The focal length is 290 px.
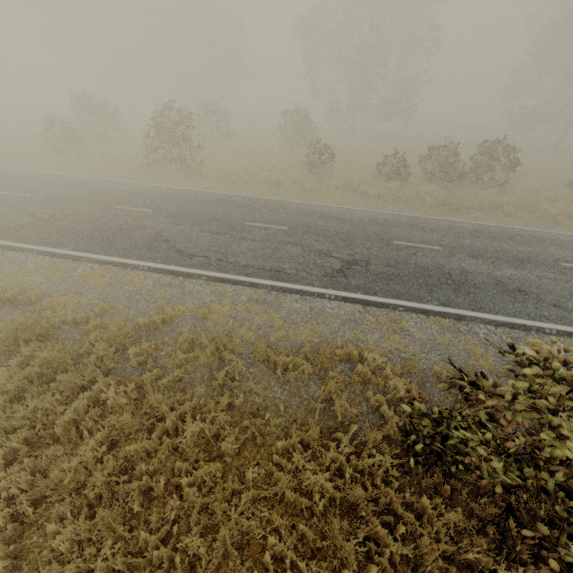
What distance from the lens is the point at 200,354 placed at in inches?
251

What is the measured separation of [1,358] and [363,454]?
7.72 metres

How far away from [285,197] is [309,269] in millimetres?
7467

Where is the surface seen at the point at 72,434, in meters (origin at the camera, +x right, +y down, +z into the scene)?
(-3.61, 2.51, 4.85)

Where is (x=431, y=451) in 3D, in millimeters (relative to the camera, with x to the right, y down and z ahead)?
(2190, 2502, 4340)

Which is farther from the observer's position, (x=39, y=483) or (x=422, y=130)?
(x=422, y=130)

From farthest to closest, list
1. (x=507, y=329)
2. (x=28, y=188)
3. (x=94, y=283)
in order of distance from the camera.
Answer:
1. (x=28, y=188)
2. (x=94, y=283)
3. (x=507, y=329)

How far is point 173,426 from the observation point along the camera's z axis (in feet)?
17.1

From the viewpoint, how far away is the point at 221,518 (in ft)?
13.0

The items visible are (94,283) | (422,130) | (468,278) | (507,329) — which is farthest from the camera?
(422,130)

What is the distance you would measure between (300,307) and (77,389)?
5251 millimetres

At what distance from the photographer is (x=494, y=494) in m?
4.29

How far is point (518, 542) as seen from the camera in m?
4.03

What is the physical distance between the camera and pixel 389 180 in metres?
17.8

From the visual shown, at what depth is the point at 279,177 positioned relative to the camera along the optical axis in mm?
16672

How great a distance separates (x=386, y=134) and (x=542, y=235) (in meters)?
27.0

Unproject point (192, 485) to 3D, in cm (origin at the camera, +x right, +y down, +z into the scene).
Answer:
(-150, 317, 456)

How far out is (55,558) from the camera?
3.81 metres

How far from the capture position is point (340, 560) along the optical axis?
394cm

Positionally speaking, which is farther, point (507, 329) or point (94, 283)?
point (94, 283)

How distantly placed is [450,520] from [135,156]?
24.2m

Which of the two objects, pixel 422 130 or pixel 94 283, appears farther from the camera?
pixel 422 130
